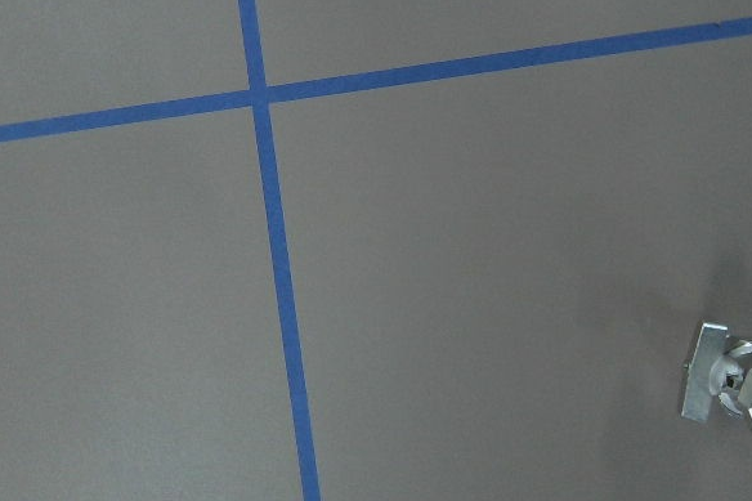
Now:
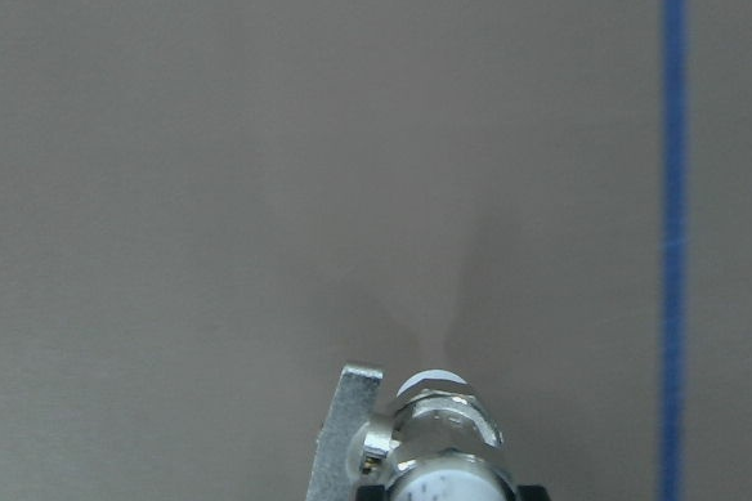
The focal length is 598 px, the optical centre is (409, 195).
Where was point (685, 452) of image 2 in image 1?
out of view
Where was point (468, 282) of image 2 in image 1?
out of view
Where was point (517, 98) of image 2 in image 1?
out of view
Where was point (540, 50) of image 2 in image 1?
out of view
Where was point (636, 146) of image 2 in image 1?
out of view
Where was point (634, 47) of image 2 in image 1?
out of view
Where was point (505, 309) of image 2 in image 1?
out of view
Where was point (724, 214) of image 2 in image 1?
out of view
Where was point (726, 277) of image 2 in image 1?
out of view
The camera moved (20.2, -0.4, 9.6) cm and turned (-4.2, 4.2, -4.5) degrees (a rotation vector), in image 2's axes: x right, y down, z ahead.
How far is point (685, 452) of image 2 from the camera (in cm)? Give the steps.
Match in image 1: out of view, so can't triangulate
Depth ≈ 28.2 cm
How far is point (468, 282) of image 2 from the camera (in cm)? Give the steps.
Match in image 1: out of view, so can't triangulate
Depth ≈ 27.1 cm
